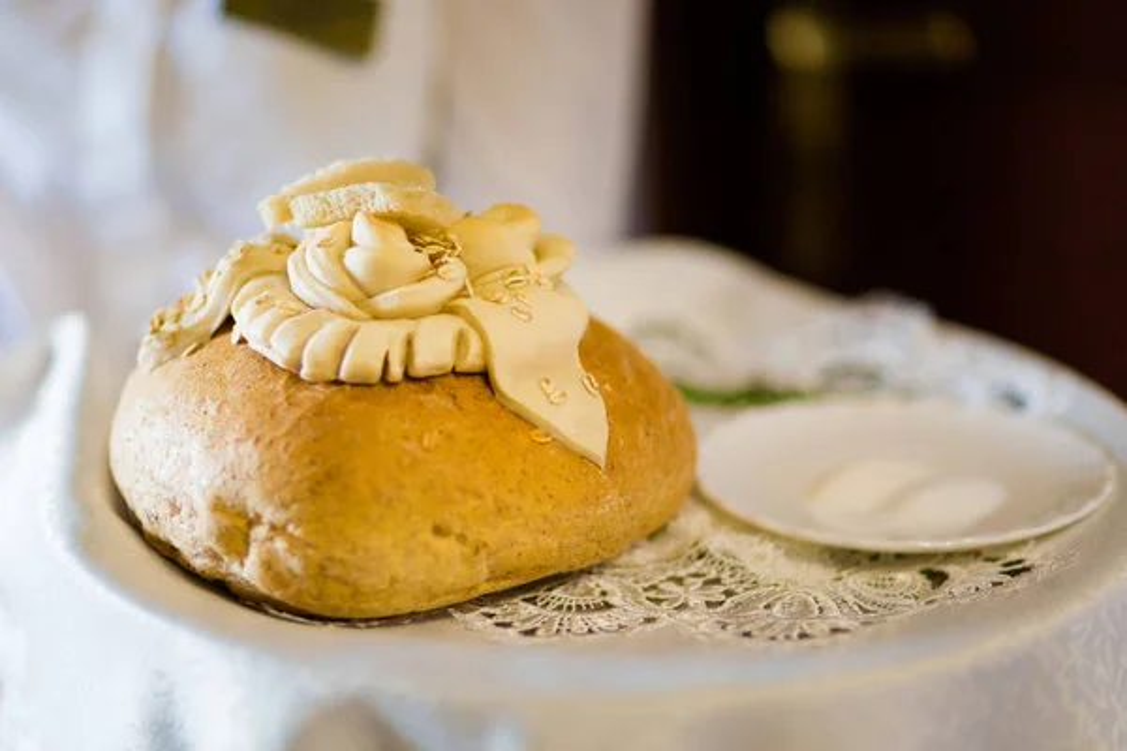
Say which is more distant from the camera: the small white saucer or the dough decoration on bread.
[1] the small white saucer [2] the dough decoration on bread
[1] the small white saucer

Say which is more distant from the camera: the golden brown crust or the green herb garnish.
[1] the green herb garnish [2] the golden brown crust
[1] the green herb garnish

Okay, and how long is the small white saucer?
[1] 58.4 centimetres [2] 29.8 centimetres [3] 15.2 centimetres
[3] 15.2 centimetres

